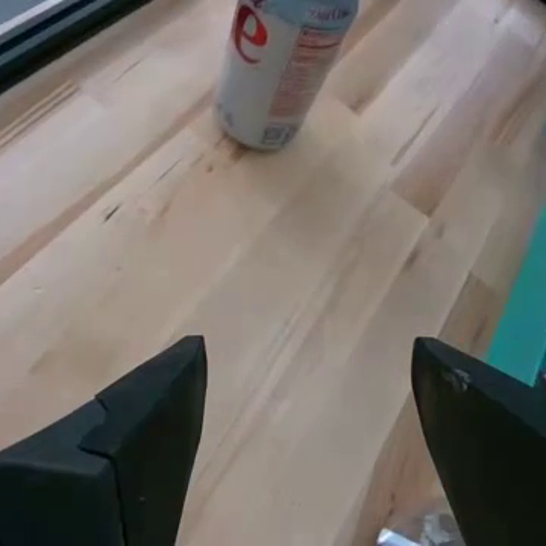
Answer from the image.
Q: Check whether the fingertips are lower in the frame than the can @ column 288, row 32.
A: yep
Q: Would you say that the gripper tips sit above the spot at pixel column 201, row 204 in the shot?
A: nope
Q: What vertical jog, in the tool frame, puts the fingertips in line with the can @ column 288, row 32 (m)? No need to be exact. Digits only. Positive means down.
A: -0.09
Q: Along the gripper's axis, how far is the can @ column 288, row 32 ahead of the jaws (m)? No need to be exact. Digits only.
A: 0.19
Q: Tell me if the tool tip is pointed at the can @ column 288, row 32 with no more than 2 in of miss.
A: nope
